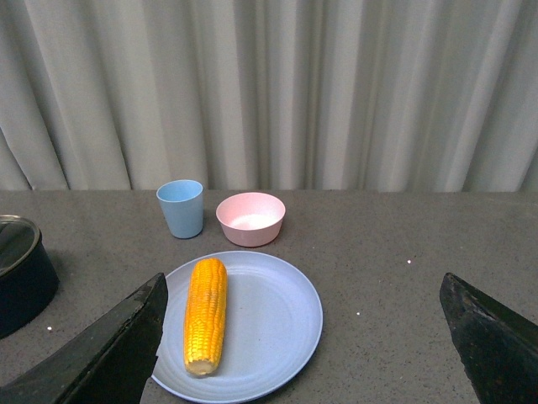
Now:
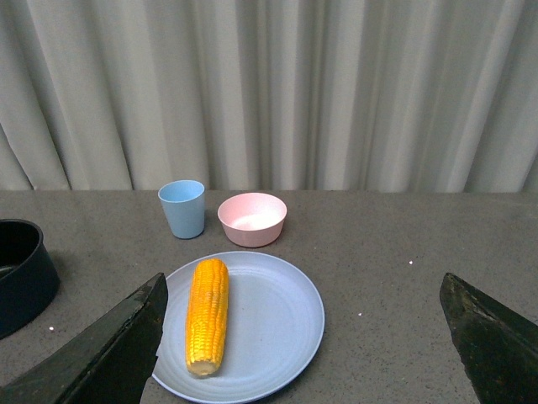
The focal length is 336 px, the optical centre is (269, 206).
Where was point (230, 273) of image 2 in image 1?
[229, 272]
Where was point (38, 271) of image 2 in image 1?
[36, 271]
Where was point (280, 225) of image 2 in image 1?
[278, 224]
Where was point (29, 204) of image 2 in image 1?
[28, 205]
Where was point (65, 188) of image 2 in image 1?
[63, 188]
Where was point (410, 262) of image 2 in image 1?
[408, 261]
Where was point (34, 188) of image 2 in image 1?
[33, 188]
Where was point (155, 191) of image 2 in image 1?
[154, 191]
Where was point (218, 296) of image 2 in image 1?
[216, 296]
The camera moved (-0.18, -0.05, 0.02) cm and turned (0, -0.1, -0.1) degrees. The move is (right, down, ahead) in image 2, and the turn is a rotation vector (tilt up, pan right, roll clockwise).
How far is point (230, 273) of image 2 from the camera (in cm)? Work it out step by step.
Match in image 1: (229, 272)
Lens distortion: small
Corrected for the turn = (229, 272) rotated by (0, 0.1, 0.1) degrees = (229, 272)
Shift in x = 229 - 230 = -1 px, too small to triangulate
Depth by eye ≈ 49.6 cm
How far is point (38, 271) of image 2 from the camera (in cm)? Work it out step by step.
Match in image 1: (36, 271)
Lens distortion: small
Corrected for the turn = (36, 271) rotated by (0, 0.1, 0.1) degrees = (37, 271)
Shift in x = 37 - 38 = -1 px, too small to triangulate
Depth by eye ≈ 44.2 cm
